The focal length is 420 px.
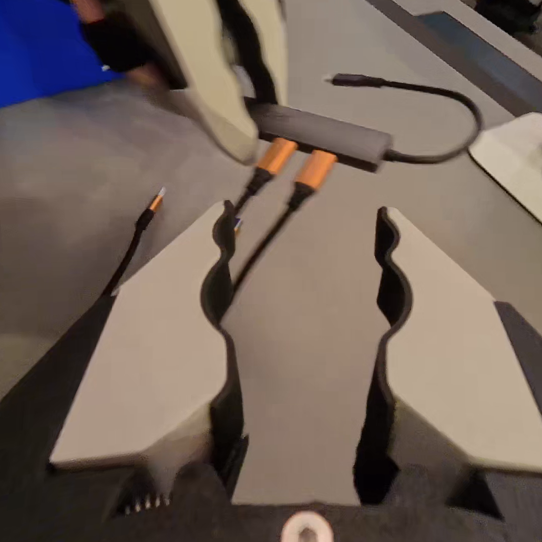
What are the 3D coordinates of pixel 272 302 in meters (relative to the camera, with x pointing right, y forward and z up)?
(0.003, 0.292, -0.020)

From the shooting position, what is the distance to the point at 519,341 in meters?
0.079

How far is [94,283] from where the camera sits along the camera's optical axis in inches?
11.01

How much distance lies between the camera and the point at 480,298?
90 mm

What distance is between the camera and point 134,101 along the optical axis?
377 mm

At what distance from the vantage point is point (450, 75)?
500mm

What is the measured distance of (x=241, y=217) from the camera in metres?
0.327

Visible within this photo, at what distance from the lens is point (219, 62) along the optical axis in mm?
183

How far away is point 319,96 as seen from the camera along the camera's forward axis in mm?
428

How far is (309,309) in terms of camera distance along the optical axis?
294 mm
